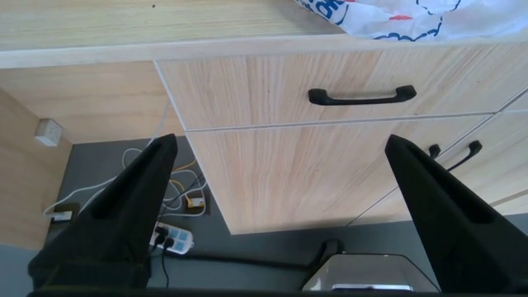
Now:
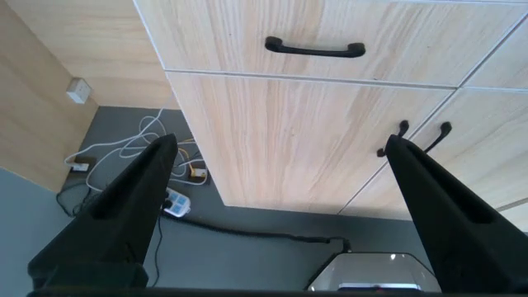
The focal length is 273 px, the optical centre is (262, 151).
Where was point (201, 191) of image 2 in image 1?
[203, 222]
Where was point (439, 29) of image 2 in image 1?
[495, 65]
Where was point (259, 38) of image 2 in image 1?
[301, 91]
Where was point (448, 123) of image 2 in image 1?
[477, 142]
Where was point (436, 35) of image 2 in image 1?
[491, 70]
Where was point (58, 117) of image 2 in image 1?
[30, 166]
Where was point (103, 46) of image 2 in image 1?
[75, 83]
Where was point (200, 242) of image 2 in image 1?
[211, 278]
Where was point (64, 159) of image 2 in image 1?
[43, 211]
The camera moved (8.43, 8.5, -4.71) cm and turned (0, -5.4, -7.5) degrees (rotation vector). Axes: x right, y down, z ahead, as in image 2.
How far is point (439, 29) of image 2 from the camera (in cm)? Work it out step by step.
Same point in image 1: (495, 65)
Lens distortion: small
Without the rotation = (495, 65) rotated by (0, 5.4, 7.5) degrees = (554, 93)
Disparity in x = 554 - 439 = 115 px
Pixels from centre = 554 - 262 = 292 px
Depth = (focal length * move right - pixels from centre * move ahead) / disparity = (273 * 8.43 - 292 * (-4.71)) / 115 = (2301.39 - (-1375.32)) / 115 = 3676.71 / 115 = 32.0 cm
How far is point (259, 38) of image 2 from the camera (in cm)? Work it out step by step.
Same point in image 1: (301, 91)
Lens distortion: small
Without the rotation = (301, 91) rotated by (0, 5.4, 7.5) degrees = (335, 97)
Disparity in x = 335 - 259 = 76 px
Pixels from centre = 335 - 262 = 73 px
Depth = (focal length * move right - pixels from centre * move ahead) / disparity = (273 * 8.43 - 73 * (-4.71)) / 76 = (2301.39 - (-343.83)) / 76 = 2645.22 / 76 = 34.8 cm
